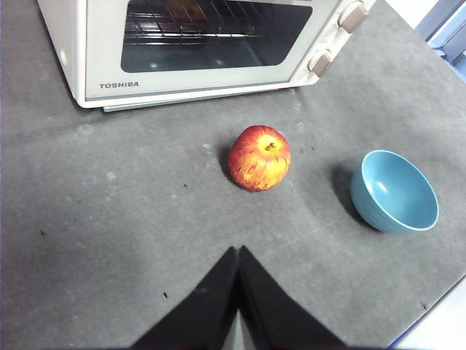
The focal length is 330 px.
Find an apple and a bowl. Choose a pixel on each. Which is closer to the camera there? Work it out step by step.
Apple: at (260, 157), depth ≈ 36.9 cm
Bowl: at (395, 191), depth ≈ 49.0 cm
Comparison: 36.9 < 49.0
Closer: apple
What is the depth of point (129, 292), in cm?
29.9
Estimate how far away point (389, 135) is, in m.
0.597
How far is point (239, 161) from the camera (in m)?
0.377
